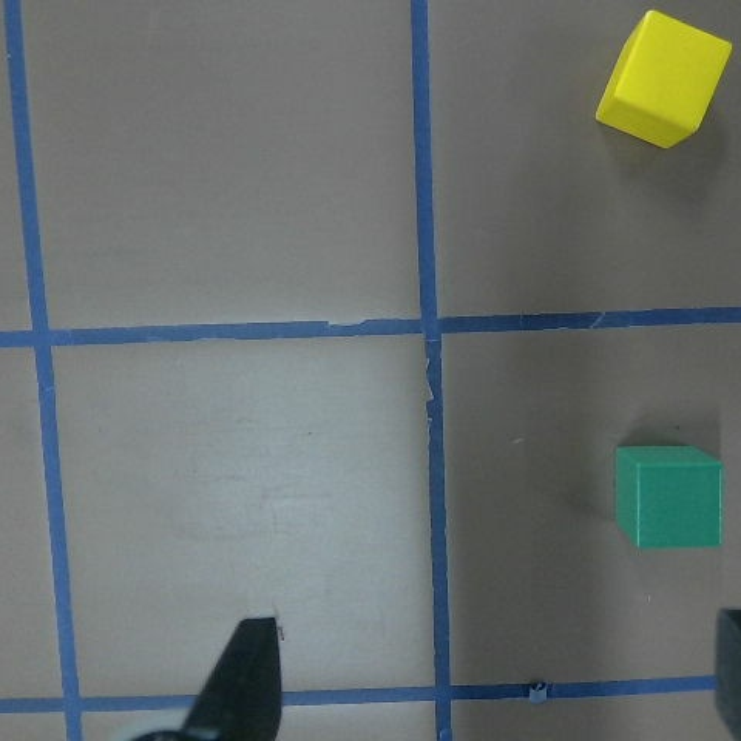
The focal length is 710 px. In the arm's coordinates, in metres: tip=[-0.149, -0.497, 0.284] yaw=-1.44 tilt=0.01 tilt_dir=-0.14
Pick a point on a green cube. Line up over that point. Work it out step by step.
Green cube: at (667, 485)
Going straight down, the gripper lands at: (455, 421)
Gap right in the image ≈ 0.117 m
Gap up in the image ≈ -0.030 m
Image right, in the arm's axes = (cos(yaw), sin(yaw)) = (cos(-1.44), sin(-1.44)) = (0.130, -0.991)
Image up, in the arm's axes = (-sin(yaw), cos(yaw)) = (0.991, 0.130)
Move = gap right * image right + gap up * image up = 0.117 * (0.130, -0.991) + (-0.030) * (0.991, 0.130) = (-0.015, -0.120) m
Target = tip + move = (-0.149, -0.497) + (-0.015, -0.120) = (-0.164, -0.617) m
Distance to move = sqrt((-0.015)^2 + (-0.120)^2) = 0.121 m
Lined up before the move (within 0.02 m)? 0.121 >= 0.02, so no
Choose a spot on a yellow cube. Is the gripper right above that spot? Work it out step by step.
Yellow cube: at (670, 65)
Going straight down, the gripper lands at: (455, 421)
Gap right in the image ≈ 0.114 m
Gap up in the image ≈ 0.197 m
Image right, in the arm's axes = (cos(yaw), sin(yaw)) = (cos(-1.44), sin(-1.44)) = (0.130, -0.991)
Image up, in the arm's axes = (-sin(yaw), cos(yaw)) = (0.991, 0.130)
Move = gap right * image right + gap up * image up = 0.114 * (0.130, -0.991) + 0.197 * (0.991, 0.130) = (0.210, -0.087) m
Target = tip + move = (-0.149, -0.497) + (0.210, -0.087) = (0.061, -0.584) m
Distance to move = sqrt(0.210^2 + (-0.087)^2) = 0.227 m
Lined up (within 0.02 m)? 0.227 >= 0.02, so no
